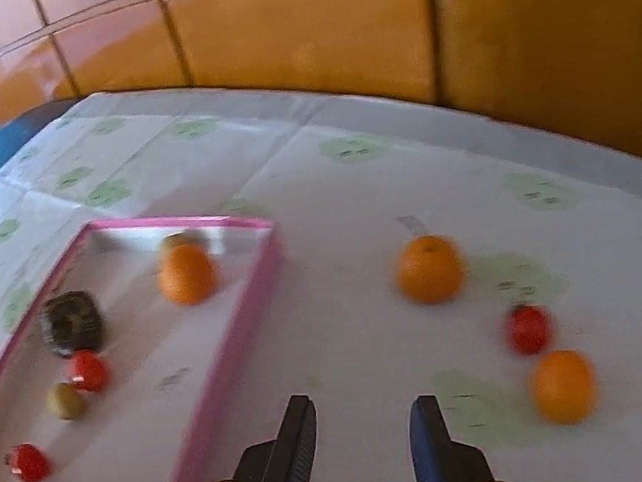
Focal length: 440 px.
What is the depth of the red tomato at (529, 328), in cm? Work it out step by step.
Real span ≈ 2.8 cm
Opposite edges: (529, 305), (529, 356)
Apparent span = 356 - 305 = 51 px
Depth = focal length × real span / apparent span = 440 × 2.8 / 51 = 24.2 cm
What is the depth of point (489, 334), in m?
0.253
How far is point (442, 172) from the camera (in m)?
0.346
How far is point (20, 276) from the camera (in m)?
0.345
